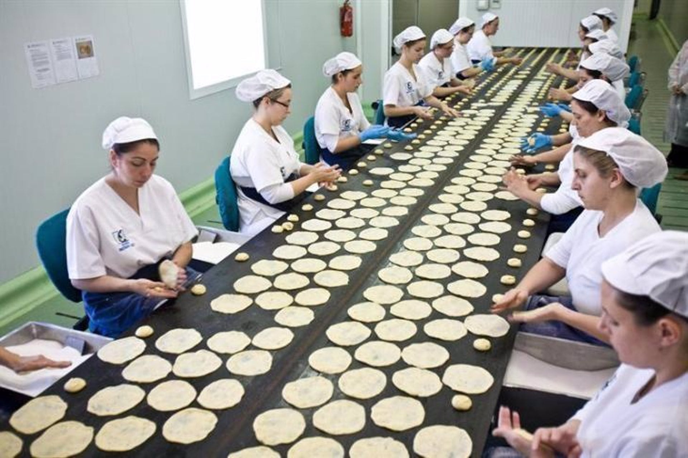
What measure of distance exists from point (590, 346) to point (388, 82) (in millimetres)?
3166

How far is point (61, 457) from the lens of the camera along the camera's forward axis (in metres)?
1.25

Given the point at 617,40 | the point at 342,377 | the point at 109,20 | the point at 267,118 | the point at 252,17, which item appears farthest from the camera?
the point at 617,40

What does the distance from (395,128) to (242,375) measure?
311 centimetres

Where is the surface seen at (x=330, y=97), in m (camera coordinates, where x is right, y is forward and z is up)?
(-0.09, 3.65, 0.88)

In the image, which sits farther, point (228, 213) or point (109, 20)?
point (109, 20)

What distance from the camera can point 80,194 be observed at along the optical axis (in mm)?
3760

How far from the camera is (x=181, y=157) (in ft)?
15.3

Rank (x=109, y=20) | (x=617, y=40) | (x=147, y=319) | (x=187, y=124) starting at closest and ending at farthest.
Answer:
(x=147, y=319) → (x=109, y=20) → (x=187, y=124) → (x=617, y=40)

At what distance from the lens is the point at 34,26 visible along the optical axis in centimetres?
320

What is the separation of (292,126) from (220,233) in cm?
396

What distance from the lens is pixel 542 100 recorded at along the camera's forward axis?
4.75 m

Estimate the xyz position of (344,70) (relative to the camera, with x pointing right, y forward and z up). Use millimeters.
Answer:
(6, 3619, 1045)

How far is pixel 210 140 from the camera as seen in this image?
505cm

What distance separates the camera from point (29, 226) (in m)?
3.37

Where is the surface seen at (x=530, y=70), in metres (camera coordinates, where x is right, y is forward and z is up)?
(2.15, 6.33, 1.83)

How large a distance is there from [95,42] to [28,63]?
56cm

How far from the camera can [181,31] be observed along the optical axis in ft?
14.6

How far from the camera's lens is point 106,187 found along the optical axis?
2.07 meters

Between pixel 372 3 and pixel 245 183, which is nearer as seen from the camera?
pixel 245 183

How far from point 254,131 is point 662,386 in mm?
2109

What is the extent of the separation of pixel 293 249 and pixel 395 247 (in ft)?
1.36

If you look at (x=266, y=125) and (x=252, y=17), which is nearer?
(x=266, y=125)
